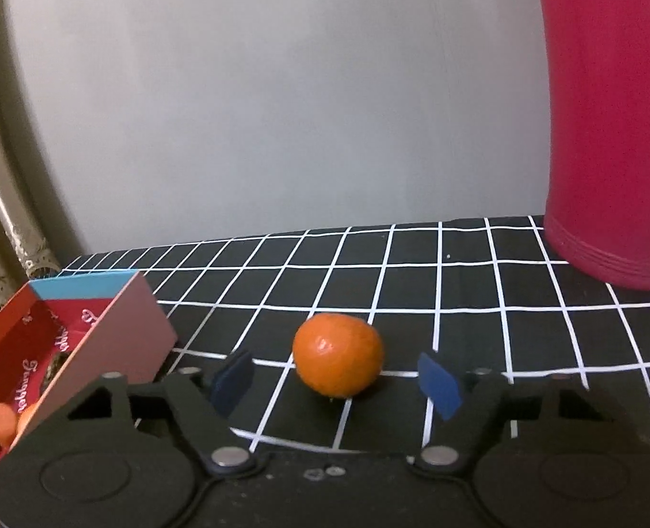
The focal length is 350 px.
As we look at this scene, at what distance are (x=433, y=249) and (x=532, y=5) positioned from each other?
22.5 cm

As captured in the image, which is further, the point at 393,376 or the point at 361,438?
the point at 393,376

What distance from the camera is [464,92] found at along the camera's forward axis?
9.94 inches

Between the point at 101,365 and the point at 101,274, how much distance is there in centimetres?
8.1

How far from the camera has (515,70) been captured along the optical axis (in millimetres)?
228

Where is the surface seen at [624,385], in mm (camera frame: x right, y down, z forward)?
(147, 59, 119)

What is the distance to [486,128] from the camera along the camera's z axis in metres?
0.262

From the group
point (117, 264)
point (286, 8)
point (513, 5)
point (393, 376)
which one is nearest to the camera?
point (393, 376)

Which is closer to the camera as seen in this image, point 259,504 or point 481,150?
point 259,504

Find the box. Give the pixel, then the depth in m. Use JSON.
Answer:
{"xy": [120, 323], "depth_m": 0.175}

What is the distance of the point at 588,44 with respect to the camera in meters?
0.125

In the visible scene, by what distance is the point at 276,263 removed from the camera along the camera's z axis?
28.7 centimetres

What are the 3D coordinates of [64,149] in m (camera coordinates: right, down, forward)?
(-0.388, -0.171, 0.401)

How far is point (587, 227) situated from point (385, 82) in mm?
195

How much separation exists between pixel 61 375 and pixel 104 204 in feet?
1.268

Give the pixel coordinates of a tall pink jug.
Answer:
(630, 137)

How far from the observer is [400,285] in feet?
0.750

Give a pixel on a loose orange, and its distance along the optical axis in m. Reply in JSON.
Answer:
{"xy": [339, 361], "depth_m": 0.145}

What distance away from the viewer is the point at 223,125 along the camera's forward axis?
0.327 meters

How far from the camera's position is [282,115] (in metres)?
0.307
